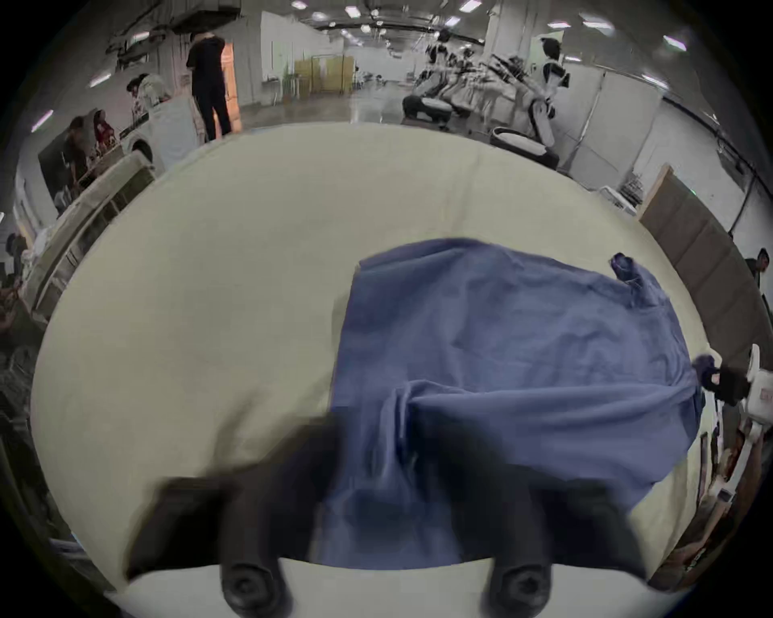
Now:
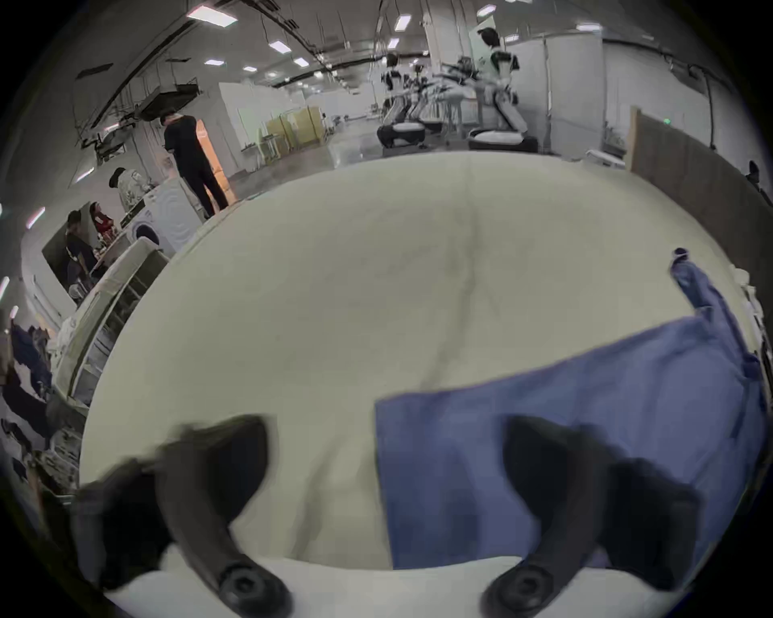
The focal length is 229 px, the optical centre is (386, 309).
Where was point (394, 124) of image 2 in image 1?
[423, 97]
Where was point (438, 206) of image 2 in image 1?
[433, 185]
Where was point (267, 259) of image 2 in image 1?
[249, 196]
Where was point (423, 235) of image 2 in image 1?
[408, 209]
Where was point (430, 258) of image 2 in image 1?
[407, 233]
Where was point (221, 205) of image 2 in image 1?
[224, 132]
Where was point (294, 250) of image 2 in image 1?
[277, 192]
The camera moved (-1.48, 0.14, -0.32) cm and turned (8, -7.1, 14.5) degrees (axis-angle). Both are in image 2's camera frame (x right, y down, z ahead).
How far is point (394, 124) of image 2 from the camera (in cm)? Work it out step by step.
Same point in image 1: (423, 97)
Lens distortion: too large to triangulate
Depth ≈ 262.2 cm
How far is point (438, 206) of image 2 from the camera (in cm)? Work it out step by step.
Same point in image 1: (433, 185)
Lens distortion: too large to triangulate
Depth ≈ 34.3 cm
